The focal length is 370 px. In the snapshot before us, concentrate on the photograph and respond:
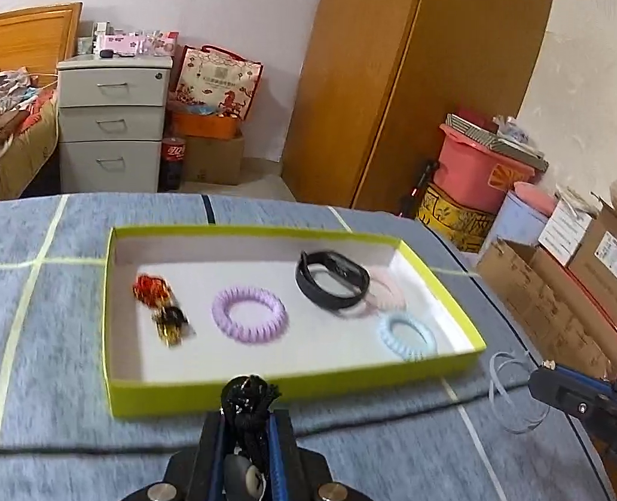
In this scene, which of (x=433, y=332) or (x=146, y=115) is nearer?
(x=433, y=332)

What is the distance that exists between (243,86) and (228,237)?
4.597 ft

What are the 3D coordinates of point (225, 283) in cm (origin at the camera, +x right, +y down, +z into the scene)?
(-6.5, 2.6, 28.3)

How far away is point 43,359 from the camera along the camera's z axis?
6.77 inches

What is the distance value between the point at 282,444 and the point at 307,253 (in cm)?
24.2

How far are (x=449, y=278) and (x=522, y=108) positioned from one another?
115.3cm

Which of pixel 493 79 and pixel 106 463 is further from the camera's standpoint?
pixel 493 79

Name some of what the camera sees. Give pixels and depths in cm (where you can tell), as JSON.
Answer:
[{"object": "bead", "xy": [248, 436], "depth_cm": 10.3}, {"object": "red-gold charm", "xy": [157, 299], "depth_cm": 23.5}, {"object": "pink bin", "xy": [484, 167], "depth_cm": 100.9}, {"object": "lime-green tray", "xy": [287, 385]}, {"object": "wardrobe", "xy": [418, 53], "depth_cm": 96.2}, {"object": "purple coil ring", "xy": [249, 311]}]

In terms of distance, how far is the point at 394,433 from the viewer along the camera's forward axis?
0.21 meters

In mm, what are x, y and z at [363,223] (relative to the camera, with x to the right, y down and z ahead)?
(69, -34, 456)

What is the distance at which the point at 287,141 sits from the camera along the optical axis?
6.029ft

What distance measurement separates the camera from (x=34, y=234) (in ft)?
0.88

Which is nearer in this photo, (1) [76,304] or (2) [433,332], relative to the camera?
(1) [76,304]

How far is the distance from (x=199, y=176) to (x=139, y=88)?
0.58 meters

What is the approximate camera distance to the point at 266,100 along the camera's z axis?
5.628 ft

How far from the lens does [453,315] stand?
0.31 metres

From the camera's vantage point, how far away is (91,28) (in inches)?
47.15

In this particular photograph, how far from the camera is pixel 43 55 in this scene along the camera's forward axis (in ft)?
3.63
